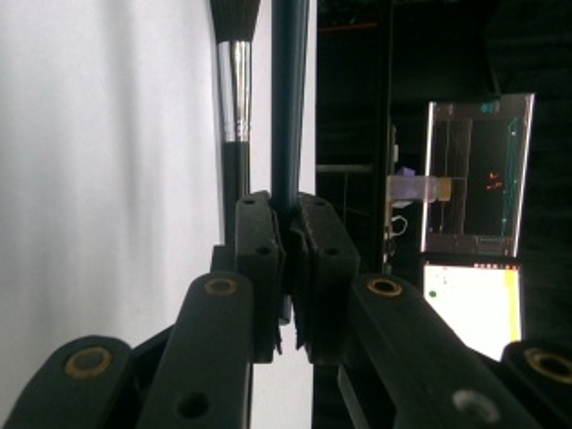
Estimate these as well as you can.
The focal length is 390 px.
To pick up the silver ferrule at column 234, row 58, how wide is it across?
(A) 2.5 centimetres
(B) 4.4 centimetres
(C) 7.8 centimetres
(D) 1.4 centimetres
(D) 1.4 centimetres
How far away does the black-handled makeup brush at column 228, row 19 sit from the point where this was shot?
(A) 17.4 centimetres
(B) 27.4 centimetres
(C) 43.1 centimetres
(A) 17.4 centimetres
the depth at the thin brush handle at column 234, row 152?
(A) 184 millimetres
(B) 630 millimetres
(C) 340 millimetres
(A) 184 millimetres
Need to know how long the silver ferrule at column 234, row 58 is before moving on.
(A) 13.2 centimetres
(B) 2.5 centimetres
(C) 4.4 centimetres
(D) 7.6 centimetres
(C) 4.4 centimetres
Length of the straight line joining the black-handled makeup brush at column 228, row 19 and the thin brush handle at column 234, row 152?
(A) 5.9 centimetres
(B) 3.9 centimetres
(A) 5.9 centimetres
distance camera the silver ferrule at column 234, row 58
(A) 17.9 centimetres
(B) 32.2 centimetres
(A) 17.9 centimetres
